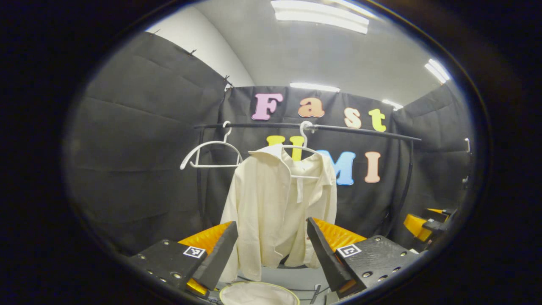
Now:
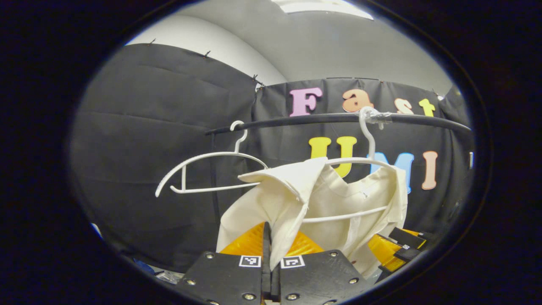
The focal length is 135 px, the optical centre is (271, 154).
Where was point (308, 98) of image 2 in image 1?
[270, 102]
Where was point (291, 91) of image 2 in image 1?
[256, 95]
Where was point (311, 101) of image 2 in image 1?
[272, 104]
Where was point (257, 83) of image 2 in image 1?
[227, 83]
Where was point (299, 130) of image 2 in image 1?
[259, 130]
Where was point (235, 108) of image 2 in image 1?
[206, 105]
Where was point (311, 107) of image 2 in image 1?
[272, 110]
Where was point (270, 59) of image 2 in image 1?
[242, 59]
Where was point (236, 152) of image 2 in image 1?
[225, 142]
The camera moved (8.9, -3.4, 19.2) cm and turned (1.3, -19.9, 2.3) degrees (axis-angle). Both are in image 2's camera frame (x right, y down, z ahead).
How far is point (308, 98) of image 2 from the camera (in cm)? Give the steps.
Same point in image 1: (270, 102)
Lens distortion: too large to triangulate
Depth by eye ≈ 103.5 cm
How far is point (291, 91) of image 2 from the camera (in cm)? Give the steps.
Same point in image 1: (256, 95)
Lens distortion: too large to triangulate
Depth by eye ≈ 112.9 cm
